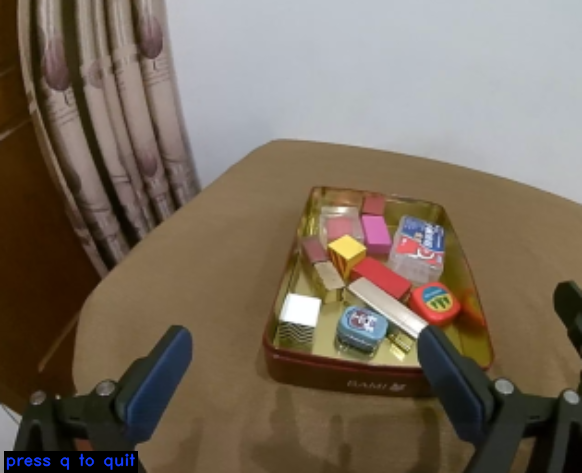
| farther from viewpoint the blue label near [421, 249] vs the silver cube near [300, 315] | the blue label |
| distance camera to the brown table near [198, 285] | 11.4 inches |
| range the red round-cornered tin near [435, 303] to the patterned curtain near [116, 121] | 31.9 inches |
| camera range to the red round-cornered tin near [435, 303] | 9.0 inches |
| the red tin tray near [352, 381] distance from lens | 6.9 inches |
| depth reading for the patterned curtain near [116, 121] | 23.6 inches |
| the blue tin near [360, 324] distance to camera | 8.4 inches |
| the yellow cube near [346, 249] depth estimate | 11.2 inches |
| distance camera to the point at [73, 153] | 19.7 inches |
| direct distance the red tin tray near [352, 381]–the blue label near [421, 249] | 6.6 inches |
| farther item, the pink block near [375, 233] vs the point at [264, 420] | the pink block near [375, 233] |
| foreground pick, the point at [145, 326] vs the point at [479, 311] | the point at [479, 311] |
